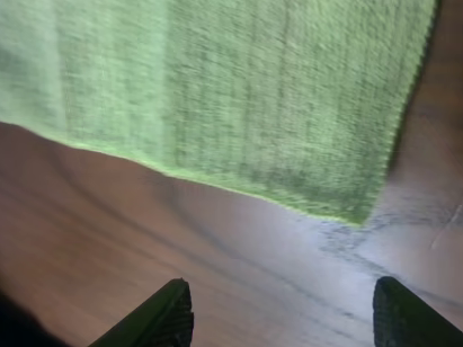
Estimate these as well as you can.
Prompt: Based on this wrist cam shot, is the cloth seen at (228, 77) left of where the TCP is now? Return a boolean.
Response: true

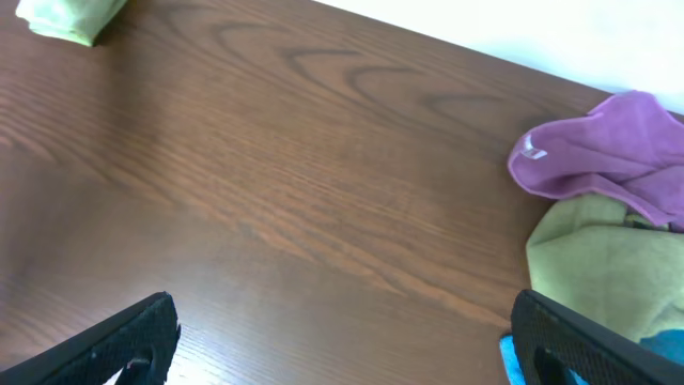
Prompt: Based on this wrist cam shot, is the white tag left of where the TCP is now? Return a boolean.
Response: false

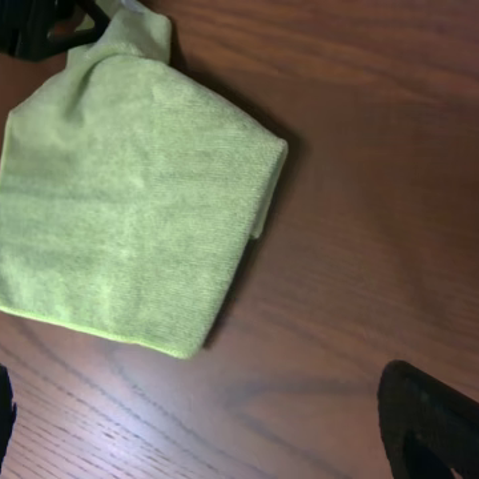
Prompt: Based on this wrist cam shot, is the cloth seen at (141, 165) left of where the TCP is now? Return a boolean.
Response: true

